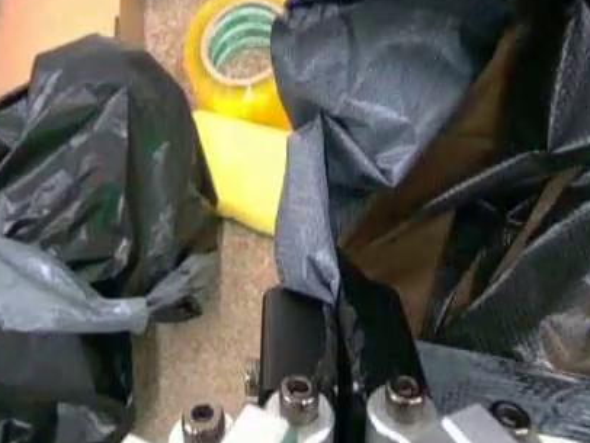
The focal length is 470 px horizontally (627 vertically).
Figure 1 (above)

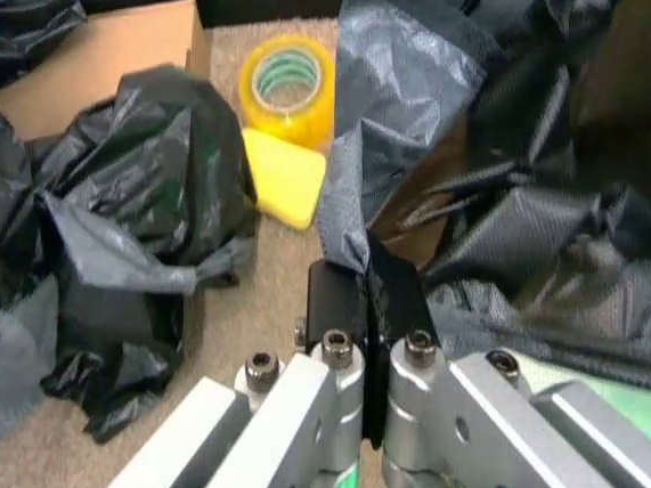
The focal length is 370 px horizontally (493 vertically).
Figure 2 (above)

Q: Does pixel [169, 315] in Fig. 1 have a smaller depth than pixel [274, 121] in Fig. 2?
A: yes
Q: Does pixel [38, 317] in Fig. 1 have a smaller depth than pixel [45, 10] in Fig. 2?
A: yes
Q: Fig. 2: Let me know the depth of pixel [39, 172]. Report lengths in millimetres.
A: 282 mm
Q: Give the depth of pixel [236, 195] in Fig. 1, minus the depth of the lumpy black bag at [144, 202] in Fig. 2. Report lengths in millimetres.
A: 104 mm
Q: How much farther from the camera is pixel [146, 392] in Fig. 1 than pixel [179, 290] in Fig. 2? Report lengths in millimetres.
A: 73 mm
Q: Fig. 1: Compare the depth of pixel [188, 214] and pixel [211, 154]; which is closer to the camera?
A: pixel [188, 214]
